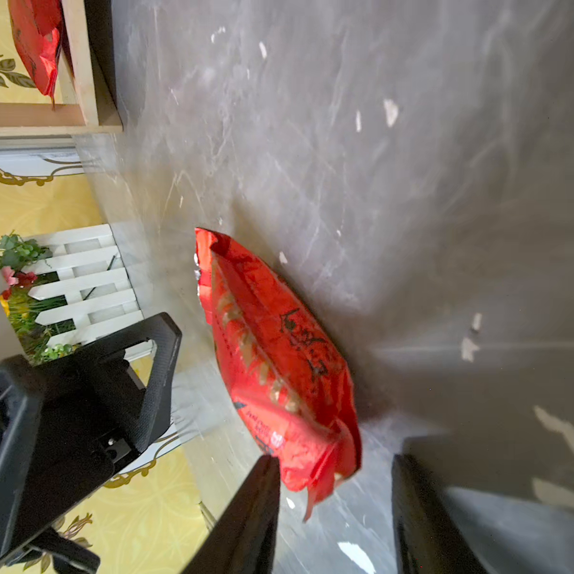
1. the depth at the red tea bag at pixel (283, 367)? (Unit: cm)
9.7 centimetres.
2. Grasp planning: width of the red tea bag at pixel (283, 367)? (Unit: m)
0.037 metres.
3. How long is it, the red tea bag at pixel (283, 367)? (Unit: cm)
9.7 centimetres.
